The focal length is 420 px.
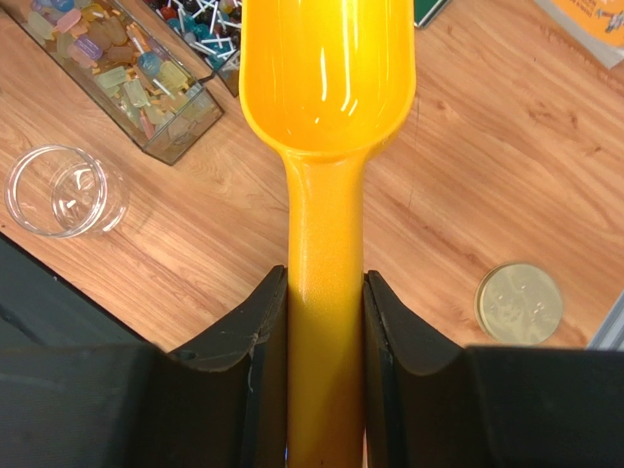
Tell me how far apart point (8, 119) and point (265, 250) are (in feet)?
0.983

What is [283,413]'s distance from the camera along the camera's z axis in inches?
4.23

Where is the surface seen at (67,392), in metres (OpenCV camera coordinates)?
(-0.019, 0.012, 0.033)

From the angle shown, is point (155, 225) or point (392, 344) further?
point (155, 225)

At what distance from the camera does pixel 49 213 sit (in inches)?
17.19

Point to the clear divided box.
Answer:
[181, 132]

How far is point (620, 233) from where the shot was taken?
41.8 centimetres

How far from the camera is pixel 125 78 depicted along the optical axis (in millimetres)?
439

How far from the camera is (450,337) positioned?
16.44 inches

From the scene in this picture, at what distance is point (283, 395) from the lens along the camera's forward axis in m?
0.107

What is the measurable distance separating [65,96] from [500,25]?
1.526ft

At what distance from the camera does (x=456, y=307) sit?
419 mm

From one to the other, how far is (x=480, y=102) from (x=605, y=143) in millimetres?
139

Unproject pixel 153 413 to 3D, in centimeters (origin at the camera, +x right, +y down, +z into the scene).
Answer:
(-1.5, 1.7, 3.9)

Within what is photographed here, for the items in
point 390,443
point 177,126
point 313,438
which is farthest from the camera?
point 177,126

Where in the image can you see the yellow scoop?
[327, 68]

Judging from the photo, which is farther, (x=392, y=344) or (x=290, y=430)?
(x=290, y=430)

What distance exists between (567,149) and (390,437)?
0.456 meters

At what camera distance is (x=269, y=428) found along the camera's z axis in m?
0.083
